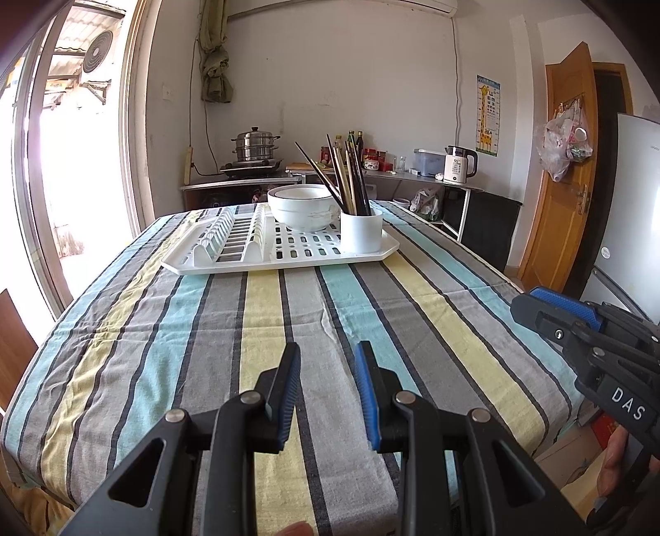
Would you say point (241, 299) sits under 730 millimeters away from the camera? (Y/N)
Y
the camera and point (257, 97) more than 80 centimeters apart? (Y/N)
Y
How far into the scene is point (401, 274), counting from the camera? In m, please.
~0.361 meters
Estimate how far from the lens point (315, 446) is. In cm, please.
~14.7 centimeters
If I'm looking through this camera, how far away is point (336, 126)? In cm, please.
~151.3 centimeters
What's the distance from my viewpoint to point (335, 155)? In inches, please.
~15.9 inches
